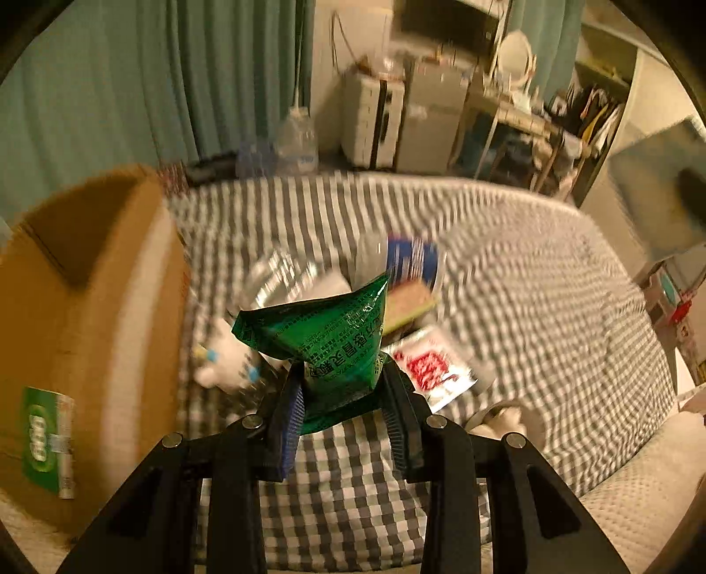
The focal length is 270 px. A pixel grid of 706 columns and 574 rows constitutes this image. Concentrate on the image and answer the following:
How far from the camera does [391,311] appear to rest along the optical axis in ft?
0.668

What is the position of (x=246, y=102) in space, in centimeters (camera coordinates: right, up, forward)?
(-61.9, 130.6, 134.6)

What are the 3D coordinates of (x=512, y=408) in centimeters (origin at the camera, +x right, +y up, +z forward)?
(15.8, -9.8, 20.3)

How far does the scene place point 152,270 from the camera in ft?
0.555

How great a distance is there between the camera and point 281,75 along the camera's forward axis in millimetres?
1246

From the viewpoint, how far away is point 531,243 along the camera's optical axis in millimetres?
361

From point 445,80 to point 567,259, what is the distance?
1.374 metres

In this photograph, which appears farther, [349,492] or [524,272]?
[524,272]

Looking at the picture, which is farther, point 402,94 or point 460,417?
point 402,94

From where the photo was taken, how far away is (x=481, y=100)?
1.249 metres

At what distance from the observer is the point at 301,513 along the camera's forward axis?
0.569ft

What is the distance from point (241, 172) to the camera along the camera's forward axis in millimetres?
1281

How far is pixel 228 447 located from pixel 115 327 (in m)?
0.114

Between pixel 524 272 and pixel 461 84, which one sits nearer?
pixel 524 272

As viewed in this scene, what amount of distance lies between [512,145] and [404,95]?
2.315 feet

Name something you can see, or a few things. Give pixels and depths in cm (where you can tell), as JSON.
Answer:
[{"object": "white bear toy", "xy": [223, 360], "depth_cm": 18.8}, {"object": "blue-labelled water bottle", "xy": [404, 261]}, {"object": "flat box", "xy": [407, 302], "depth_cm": 20.9}, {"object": "checked bedspread", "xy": [520, 309], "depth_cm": 29.4}, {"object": "green foil snack bag", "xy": [329, 342], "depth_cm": 9.5}]

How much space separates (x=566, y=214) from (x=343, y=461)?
0.672 m

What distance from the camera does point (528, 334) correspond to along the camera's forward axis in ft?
0.914
